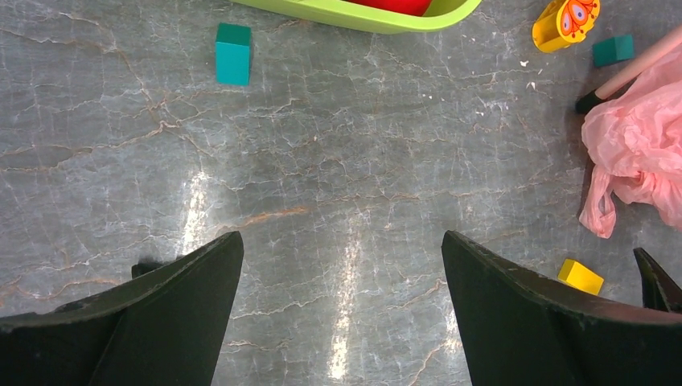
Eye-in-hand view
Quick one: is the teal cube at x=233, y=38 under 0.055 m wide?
Yep

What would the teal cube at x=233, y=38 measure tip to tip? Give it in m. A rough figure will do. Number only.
0.05

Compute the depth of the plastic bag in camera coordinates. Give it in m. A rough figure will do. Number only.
0.31

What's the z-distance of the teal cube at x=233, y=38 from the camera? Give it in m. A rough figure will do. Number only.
0.27

